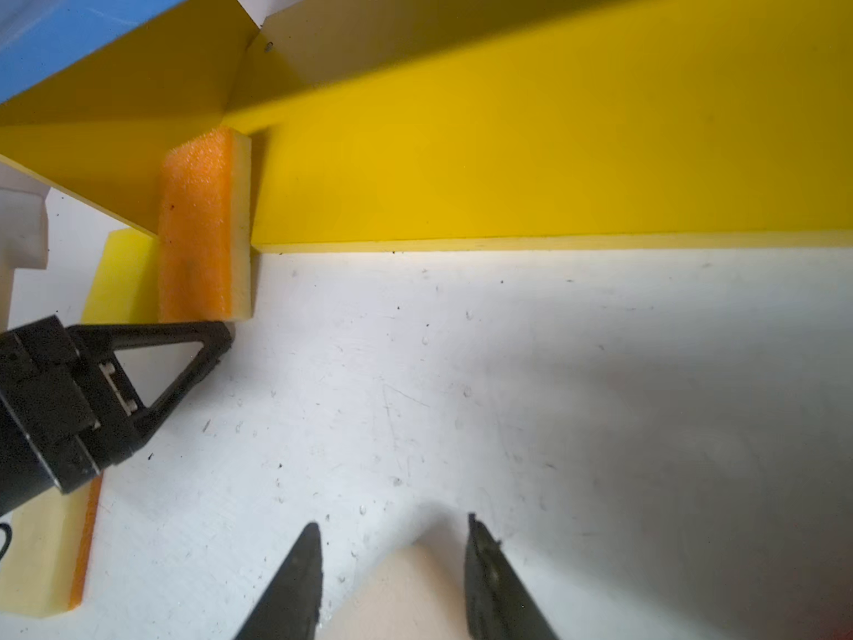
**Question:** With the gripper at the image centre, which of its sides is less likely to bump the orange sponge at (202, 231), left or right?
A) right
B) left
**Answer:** A

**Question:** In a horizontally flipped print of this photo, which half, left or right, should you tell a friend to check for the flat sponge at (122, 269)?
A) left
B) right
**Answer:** B

